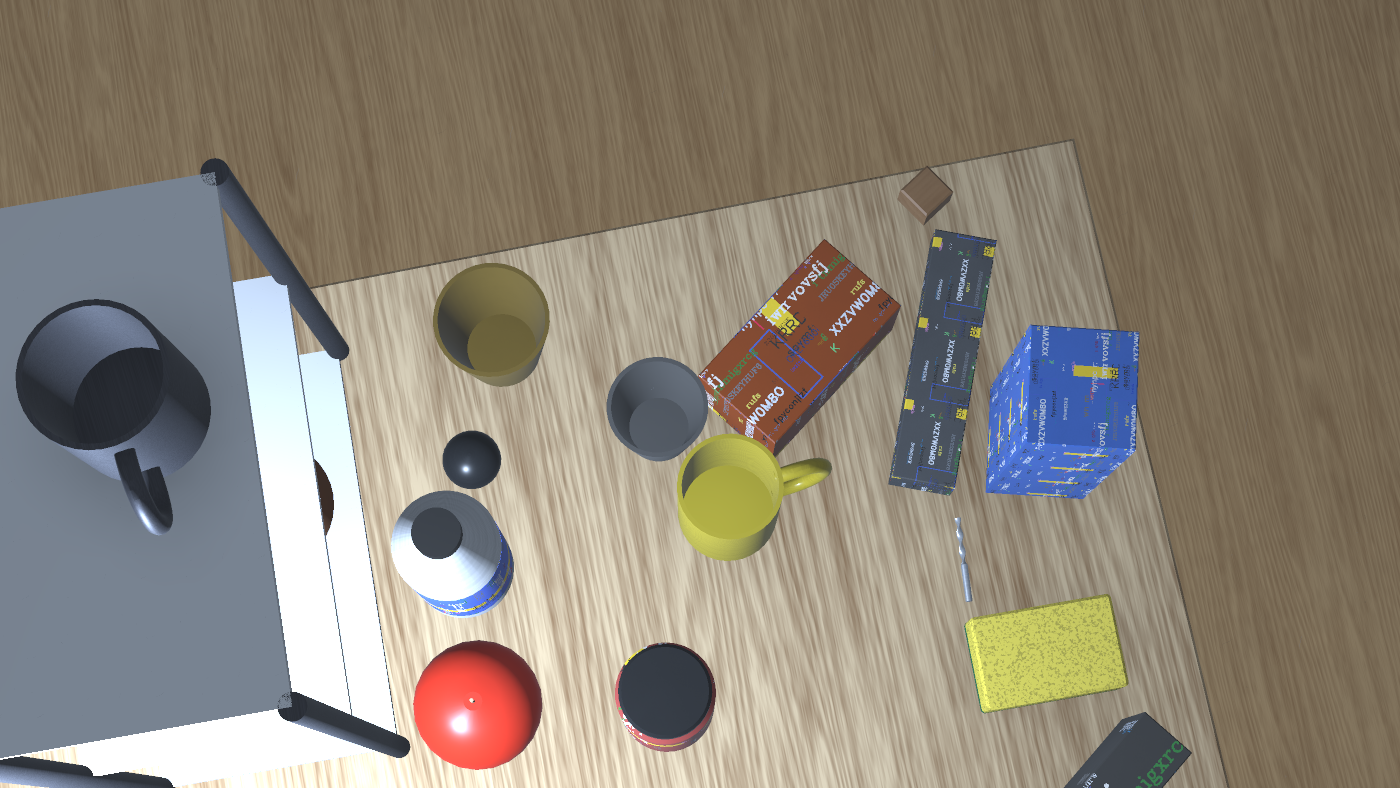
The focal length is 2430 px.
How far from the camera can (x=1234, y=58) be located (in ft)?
8.09

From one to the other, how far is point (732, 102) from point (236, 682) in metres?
1.37

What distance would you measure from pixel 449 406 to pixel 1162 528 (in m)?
0.49

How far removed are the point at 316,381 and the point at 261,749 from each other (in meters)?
0.25

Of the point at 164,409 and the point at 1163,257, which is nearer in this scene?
the point at 164,409

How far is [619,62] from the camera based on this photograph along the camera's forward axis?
246.3cm

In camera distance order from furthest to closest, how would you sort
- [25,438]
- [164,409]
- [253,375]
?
[253,375] → [25,438] → [164,409]

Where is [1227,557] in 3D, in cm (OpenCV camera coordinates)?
(51.5, 16.0, 237.1)

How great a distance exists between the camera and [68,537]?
3.933 feet

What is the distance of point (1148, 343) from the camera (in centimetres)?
241.0

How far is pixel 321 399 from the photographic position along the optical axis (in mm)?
1655

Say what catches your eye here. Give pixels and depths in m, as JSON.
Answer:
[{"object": "box", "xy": [798, 348], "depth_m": 1.592}, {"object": "jar", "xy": [665, 696], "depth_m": 1.488}]

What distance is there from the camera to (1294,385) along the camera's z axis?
2.40 m

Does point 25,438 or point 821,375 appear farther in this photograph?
point 821,375

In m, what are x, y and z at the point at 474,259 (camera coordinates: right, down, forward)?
(-0.156, -0.093, 1.681)

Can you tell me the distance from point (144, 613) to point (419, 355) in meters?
0.50

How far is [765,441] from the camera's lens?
1.60 metres

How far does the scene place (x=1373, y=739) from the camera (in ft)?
7.67
